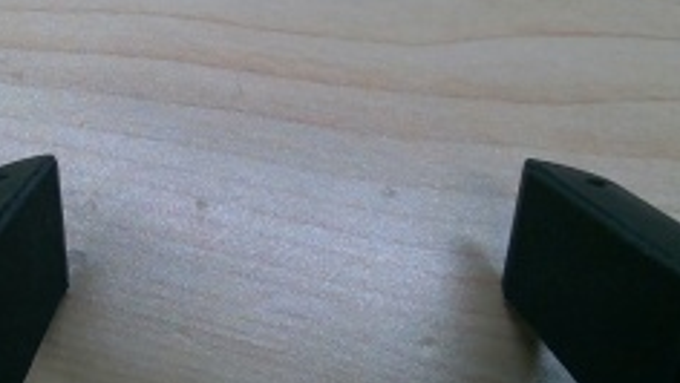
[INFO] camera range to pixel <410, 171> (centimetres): 11.7
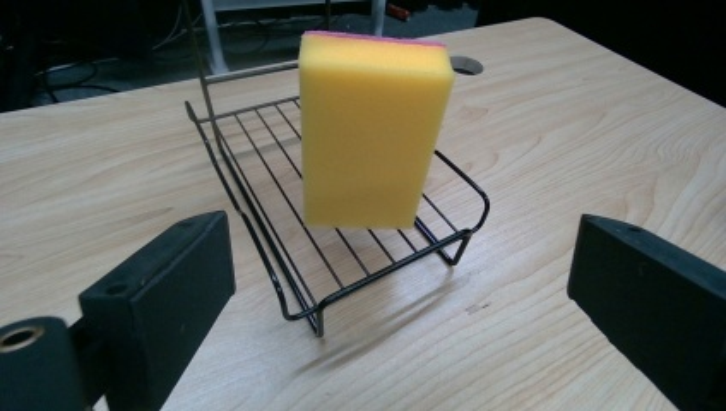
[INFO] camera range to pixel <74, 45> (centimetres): 155.4
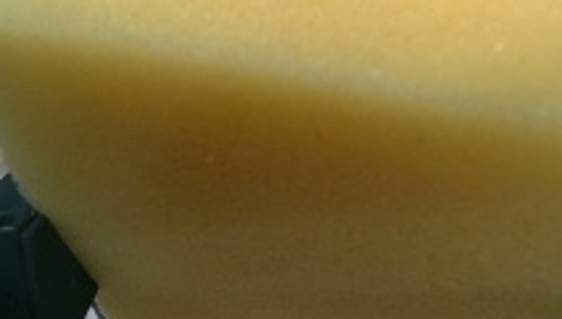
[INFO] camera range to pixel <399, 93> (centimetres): 3.5
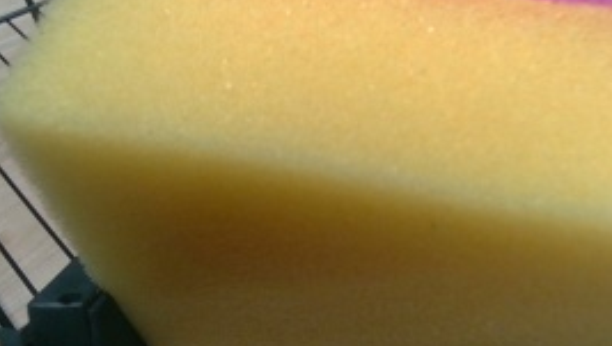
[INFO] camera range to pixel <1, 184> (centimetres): 25.0
